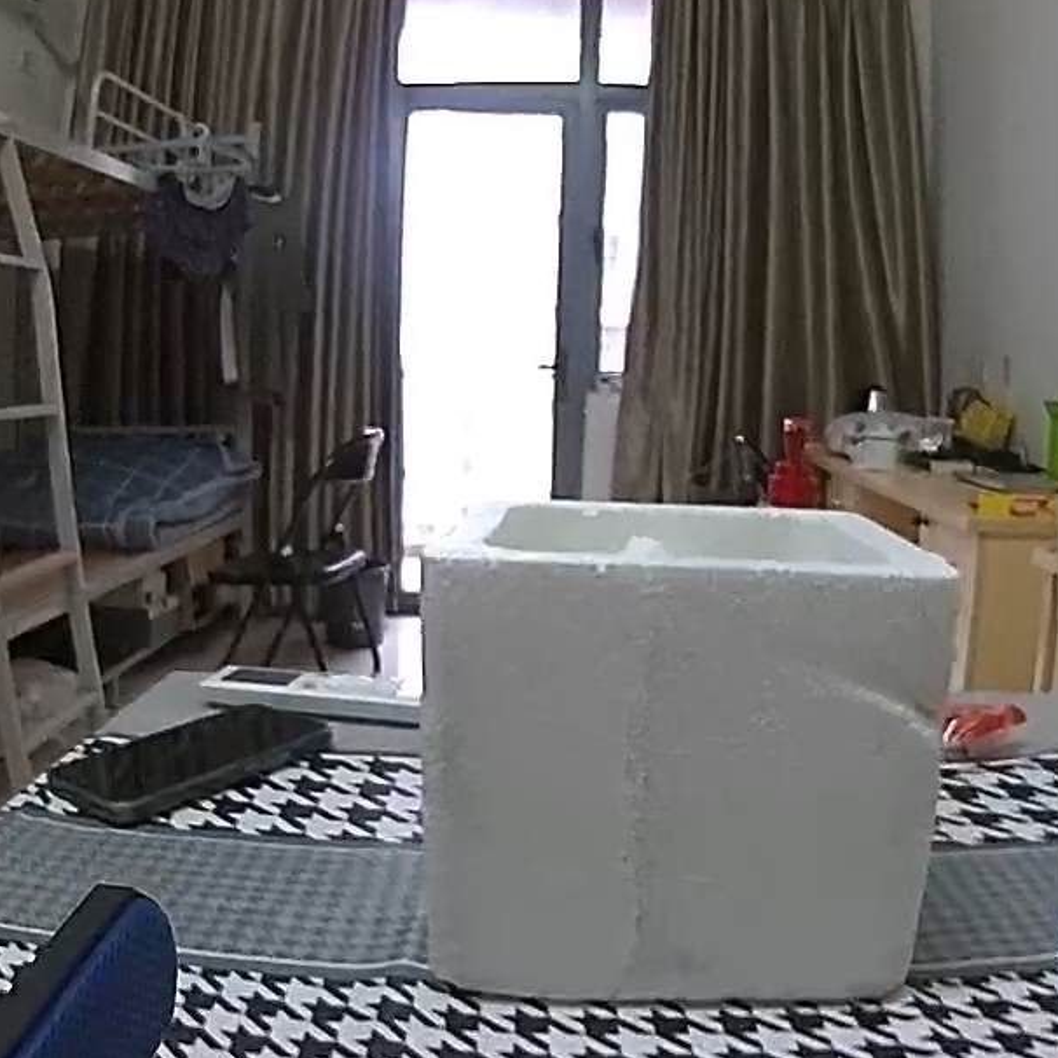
<question>Determine the physical width of the white foam box.
A: 37 centimeters B: 17 centimeters</question>
<answer>B</answer>
<question>Is it the white foam box or the black phone that's farther from the camera?
A: the white foam box B: the black phone</question>
<answer>B</answer>
